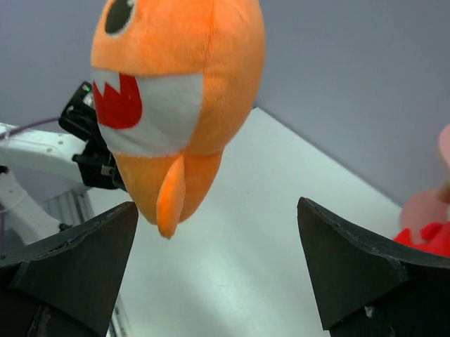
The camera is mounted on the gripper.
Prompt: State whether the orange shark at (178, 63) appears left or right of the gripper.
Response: That's left.

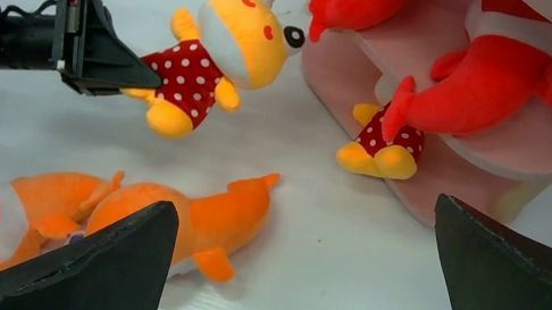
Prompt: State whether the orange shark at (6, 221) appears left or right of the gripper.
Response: That's left.

